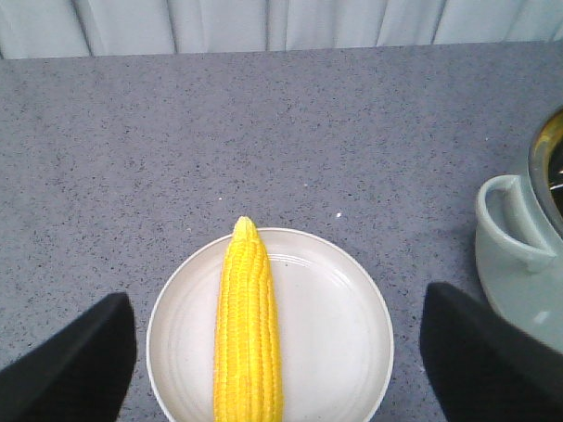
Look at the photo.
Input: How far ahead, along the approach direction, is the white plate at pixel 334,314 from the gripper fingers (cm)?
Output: 23 cm
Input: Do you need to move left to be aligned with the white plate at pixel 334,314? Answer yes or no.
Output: No
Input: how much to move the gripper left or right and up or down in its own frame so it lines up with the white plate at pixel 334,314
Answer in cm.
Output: Right by 5 cm / down by 16 cm
